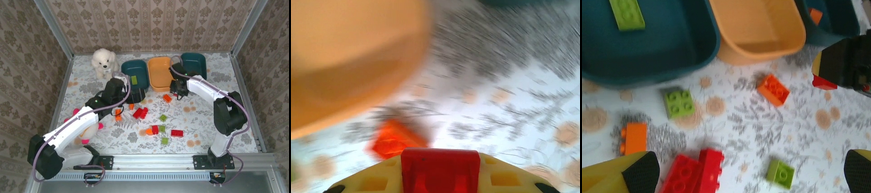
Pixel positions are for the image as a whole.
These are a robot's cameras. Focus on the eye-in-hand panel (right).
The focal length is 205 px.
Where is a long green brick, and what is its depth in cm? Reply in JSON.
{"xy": [625, 5], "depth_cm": 26.5}
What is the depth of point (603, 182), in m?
0.065
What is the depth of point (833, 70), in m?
0.254
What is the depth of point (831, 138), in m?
0.392
